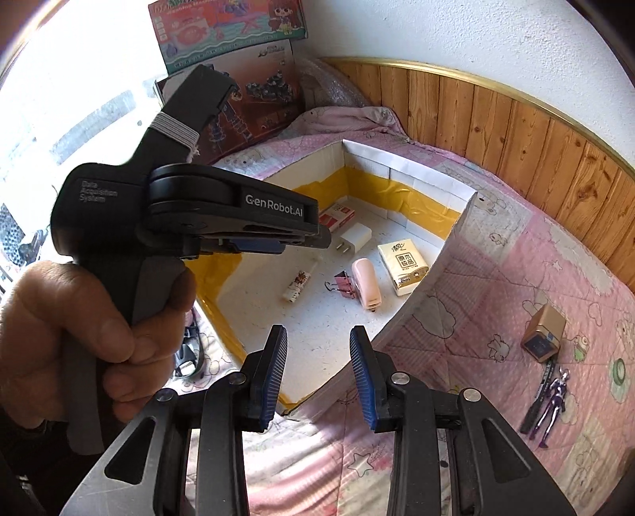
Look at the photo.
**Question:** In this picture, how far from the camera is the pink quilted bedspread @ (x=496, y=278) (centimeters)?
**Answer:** Around 29.4 cm

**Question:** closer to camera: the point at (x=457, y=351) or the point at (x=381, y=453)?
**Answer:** The point at (x=381, y=453)

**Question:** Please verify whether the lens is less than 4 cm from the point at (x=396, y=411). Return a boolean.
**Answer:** False

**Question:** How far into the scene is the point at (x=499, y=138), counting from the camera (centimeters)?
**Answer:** Around 37.3 cm

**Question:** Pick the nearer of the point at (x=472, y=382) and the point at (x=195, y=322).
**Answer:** The point at (x=472, y=382)

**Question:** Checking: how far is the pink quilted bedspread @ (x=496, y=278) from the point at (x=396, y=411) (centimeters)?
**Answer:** Around 33.4 cm

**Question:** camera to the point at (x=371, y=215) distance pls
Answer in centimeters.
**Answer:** Around 40.1 cm

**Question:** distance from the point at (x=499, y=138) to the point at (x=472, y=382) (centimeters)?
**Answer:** Around 50.2 cm

